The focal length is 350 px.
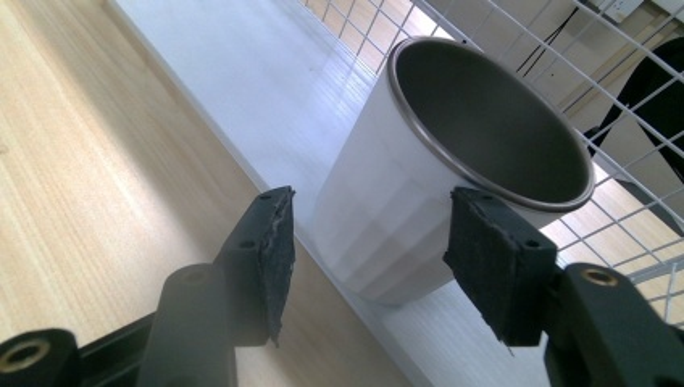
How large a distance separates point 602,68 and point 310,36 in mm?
1383

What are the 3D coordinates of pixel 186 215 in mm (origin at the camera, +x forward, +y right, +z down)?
(190, -84, 12)

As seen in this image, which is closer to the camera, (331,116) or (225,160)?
(225,160)

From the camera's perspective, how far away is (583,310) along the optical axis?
5.8cm

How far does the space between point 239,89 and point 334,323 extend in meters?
0.16

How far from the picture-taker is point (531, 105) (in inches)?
6.37

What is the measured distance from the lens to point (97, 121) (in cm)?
20.3

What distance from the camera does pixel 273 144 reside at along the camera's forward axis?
21.9 cm

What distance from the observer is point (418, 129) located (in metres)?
0.09

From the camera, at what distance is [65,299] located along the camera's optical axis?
5.92 inches

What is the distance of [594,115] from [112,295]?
1.62 metres

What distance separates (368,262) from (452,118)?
8.7cm

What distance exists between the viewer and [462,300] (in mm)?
201

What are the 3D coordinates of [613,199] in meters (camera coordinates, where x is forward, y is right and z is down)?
(0.347, 0.272, 0.006)

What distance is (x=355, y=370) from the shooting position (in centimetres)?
17.5

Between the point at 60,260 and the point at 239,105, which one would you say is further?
the point at 239,105

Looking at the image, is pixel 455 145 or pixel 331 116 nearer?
pixel 455 145

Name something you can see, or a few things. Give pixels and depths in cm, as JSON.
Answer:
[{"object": "cup", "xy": [420, 184], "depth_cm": 9.9}]
